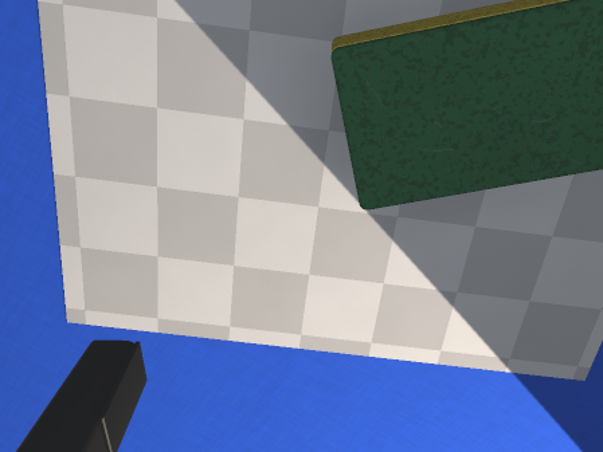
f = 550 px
In camera coordinates, the sponge at (480, 97) has a depth of 18.9 cm.
From the lens, the point at (81, 181) is about 25.1 cm away.
The distance between the lens and the point at (532, 144) is 19.6 cm.
In camera coordinates, the point at (129, 199) has a depth of 25.4 cm.
